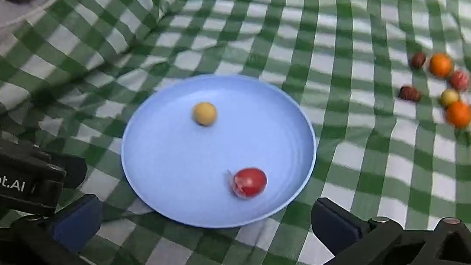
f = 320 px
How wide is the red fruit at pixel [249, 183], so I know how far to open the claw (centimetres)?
3.3 centimetres.
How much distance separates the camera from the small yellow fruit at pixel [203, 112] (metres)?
0.358 metres.
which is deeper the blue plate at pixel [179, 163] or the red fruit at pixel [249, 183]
The blue plate.
